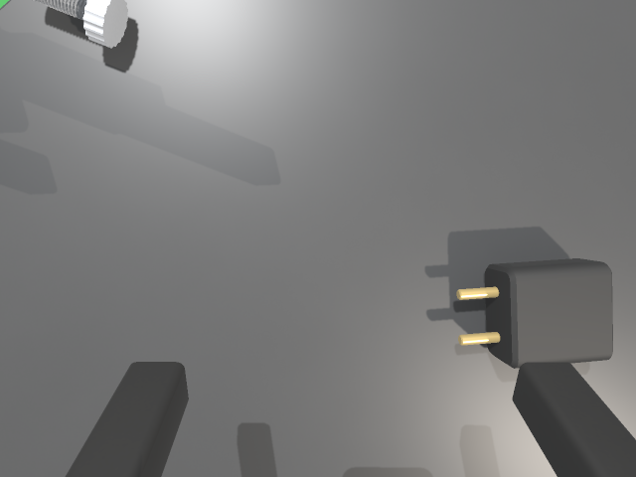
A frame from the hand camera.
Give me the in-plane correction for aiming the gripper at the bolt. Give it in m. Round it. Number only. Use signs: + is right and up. [-0.09, +0.08]
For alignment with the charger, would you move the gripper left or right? right
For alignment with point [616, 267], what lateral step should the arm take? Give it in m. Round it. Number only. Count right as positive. +0.13
